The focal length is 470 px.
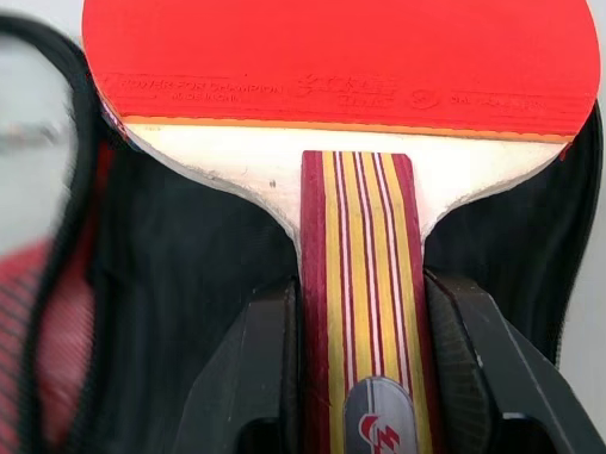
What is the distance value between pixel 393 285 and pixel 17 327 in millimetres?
115

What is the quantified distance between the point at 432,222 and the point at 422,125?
29 mm

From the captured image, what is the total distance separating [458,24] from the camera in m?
0.128

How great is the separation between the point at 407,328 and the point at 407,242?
18 millimetres

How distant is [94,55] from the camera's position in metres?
0.117

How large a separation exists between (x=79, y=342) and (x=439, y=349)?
0.345 ft

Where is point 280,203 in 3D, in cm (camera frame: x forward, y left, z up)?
(10.4, 0.5, 0.5)

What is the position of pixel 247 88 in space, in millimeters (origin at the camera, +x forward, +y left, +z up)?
(117, 13, 34)

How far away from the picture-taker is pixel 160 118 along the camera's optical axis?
4.40 inches

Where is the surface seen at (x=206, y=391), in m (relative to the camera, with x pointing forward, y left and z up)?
(0.062, 0.013, -0.022)

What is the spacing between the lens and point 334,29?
0.124 meters

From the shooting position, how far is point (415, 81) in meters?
0.121

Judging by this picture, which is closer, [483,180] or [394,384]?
[394,384]

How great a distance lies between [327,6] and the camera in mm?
126

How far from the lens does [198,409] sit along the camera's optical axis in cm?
6.0

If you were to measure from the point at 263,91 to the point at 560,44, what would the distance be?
8.2 cm

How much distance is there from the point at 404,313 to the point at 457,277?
0.012 metres

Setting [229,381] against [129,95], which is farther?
[129,95]

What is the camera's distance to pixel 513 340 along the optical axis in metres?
0.067

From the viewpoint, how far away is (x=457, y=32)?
0.127 meters
